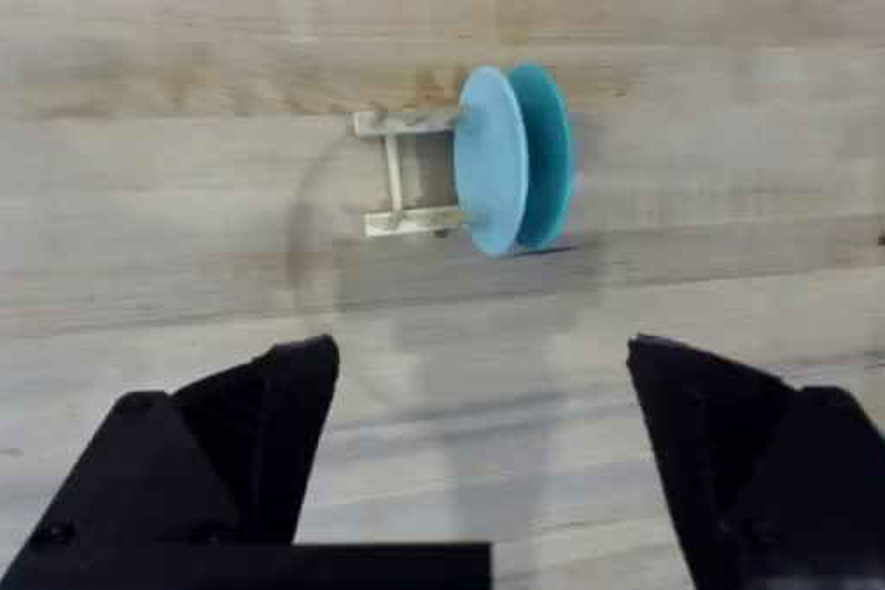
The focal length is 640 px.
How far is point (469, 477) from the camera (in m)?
0.495
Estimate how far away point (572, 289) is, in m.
0.493
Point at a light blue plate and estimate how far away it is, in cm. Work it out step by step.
Position in the image: (490, 133)
Edge pixels: (491, 67), (491, 254)
Apparent size = 254 - 67 = 187 px
Actual size ≈ 11.1 cm
Distance from the camera = focal length × actual size / apparent size = 640 × 11.1 / 187 = 38.0 cm
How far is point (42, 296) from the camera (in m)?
0.409
